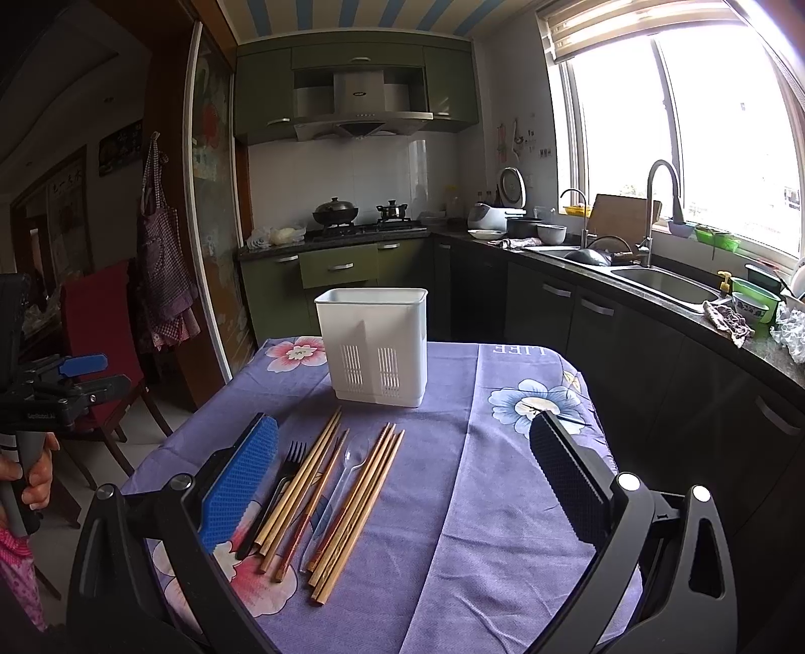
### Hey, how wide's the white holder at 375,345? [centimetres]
14.0 cm

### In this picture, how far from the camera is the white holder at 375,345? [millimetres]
398 mm

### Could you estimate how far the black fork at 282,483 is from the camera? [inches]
12.0 in

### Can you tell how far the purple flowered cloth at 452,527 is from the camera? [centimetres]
24.8 cm

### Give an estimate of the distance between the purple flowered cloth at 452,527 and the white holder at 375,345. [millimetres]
240 mm

